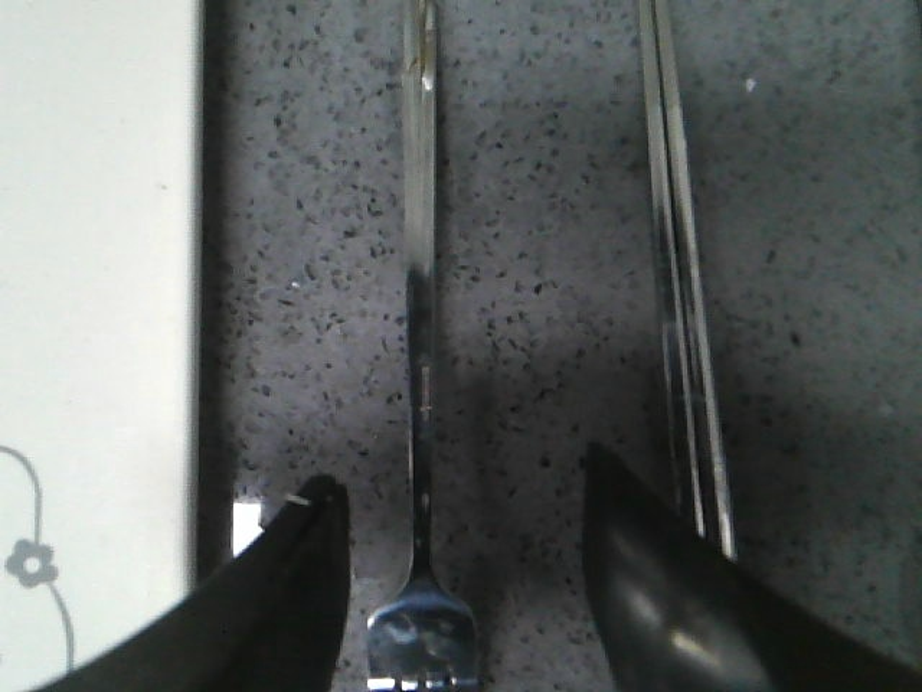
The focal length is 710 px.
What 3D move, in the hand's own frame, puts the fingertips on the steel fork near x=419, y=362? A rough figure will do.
left 12mm, then up 4mm, then forward 58mm
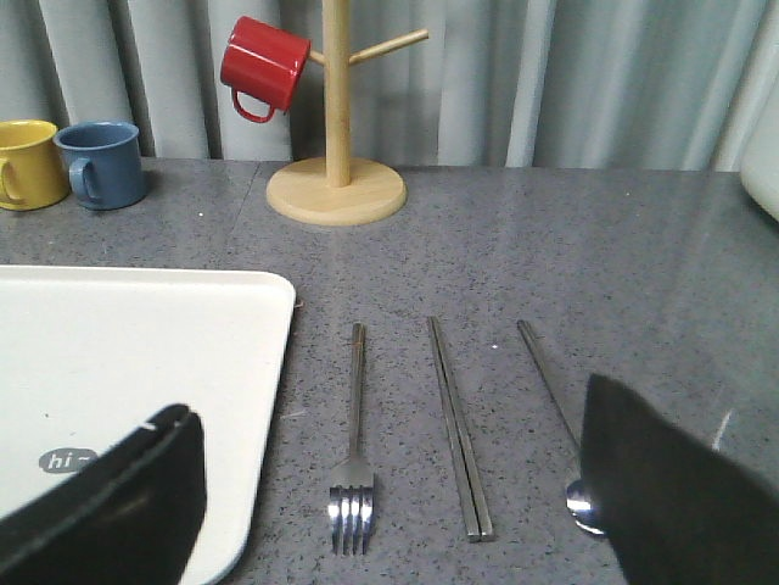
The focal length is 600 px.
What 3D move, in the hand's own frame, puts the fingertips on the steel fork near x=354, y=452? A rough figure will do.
left 23mm, then down 150mm, then forward 198mm
